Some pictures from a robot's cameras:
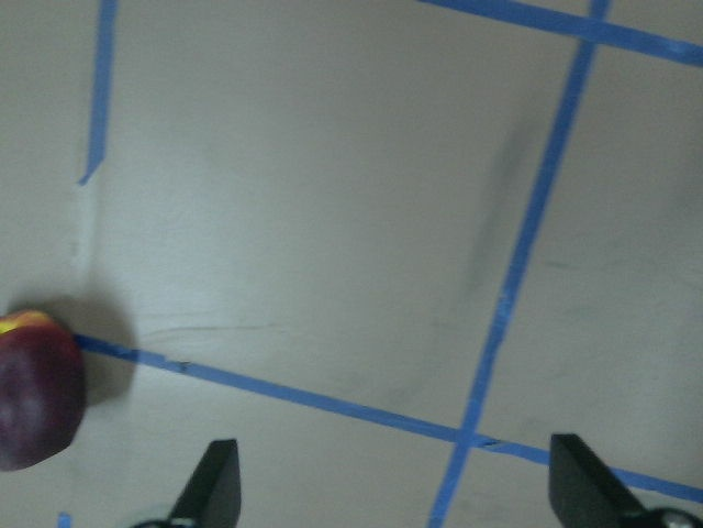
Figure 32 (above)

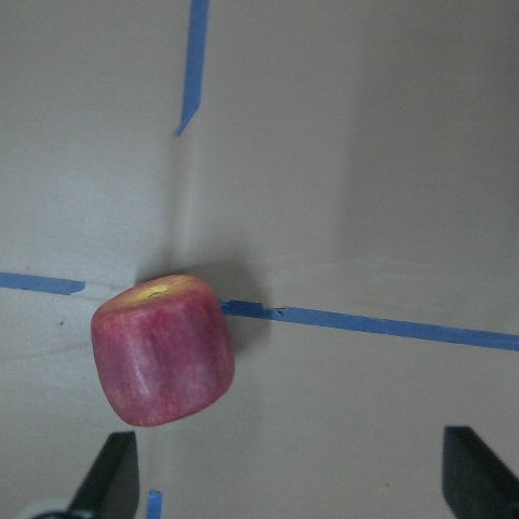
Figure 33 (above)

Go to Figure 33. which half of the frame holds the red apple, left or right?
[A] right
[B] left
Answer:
[B] left
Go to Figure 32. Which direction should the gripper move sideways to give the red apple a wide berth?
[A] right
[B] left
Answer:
[A] right
